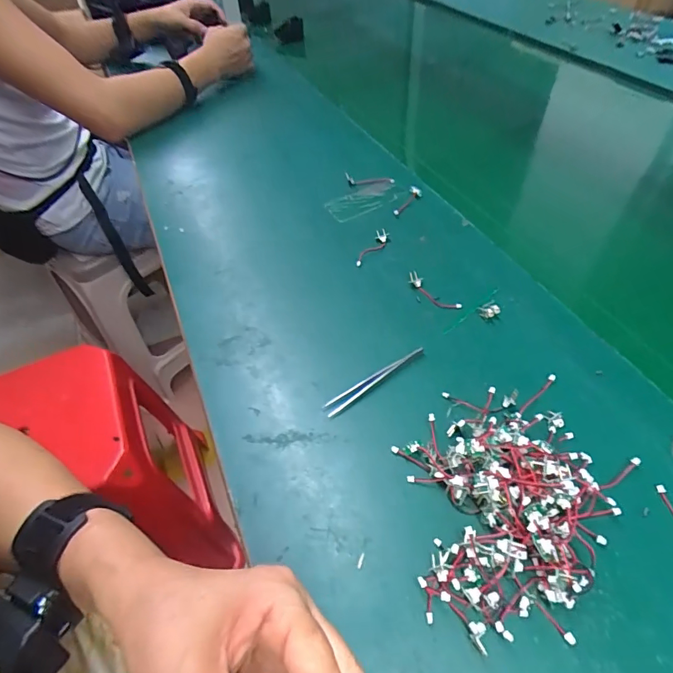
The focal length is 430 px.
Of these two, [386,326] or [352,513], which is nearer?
[352,513]

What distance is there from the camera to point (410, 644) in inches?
9.97

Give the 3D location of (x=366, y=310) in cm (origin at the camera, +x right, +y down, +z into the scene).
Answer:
(3.1, -2.6, 43.4)

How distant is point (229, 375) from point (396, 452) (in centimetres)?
16.8

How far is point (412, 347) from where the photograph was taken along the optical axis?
0.39m

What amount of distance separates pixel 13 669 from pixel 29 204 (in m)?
1.05

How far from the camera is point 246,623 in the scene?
0.20 meters

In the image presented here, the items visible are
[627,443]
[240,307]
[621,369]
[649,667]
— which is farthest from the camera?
[240,307]

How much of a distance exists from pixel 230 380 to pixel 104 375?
0.52 metres

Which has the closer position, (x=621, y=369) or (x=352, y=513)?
(x=352, y=513)

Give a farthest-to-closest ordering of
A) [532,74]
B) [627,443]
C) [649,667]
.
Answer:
[532,74] > [627,443] > [649,667]

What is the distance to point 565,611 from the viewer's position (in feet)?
0.85

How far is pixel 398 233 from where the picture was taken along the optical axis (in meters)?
0.51

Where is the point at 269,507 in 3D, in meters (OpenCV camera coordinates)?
(-0.049, 0.125, 0.315)

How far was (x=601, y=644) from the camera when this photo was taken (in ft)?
0.82

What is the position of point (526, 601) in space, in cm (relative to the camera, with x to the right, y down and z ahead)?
(11.2, 15.7, 25.6)

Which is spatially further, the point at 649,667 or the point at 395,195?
the point at 395,195

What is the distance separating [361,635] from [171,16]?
153.8 centimetres

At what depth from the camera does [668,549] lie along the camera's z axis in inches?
11.05

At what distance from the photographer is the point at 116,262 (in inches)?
40.91

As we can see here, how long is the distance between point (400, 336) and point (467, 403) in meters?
0.09

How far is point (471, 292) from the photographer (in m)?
0.44

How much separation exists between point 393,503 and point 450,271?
0.26m
